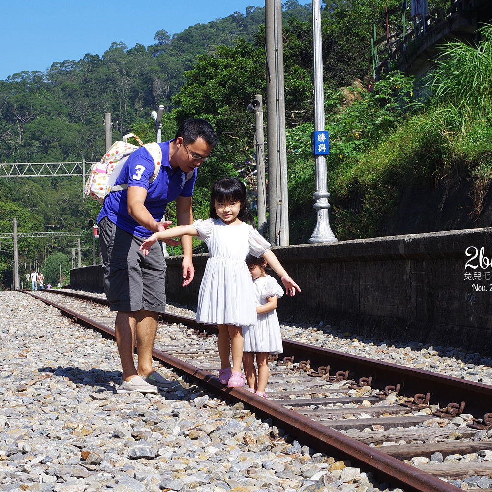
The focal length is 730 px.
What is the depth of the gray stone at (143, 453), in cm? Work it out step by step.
Edges: (127, 452), (156, 452)
Real size ≈ 12.9 cm
Size in the image = 156 - 127 = 29 px
Distance = focal length * real size / size in the image = 730 * 12.9 / 29 = 324.7 cm
